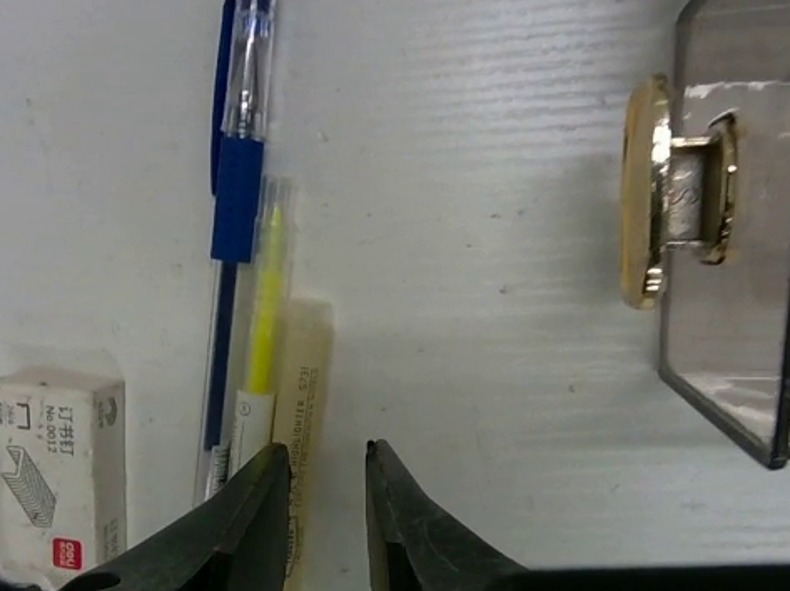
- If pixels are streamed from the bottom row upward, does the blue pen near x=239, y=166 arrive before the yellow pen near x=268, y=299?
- no
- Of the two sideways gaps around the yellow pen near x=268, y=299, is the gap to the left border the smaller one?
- yes
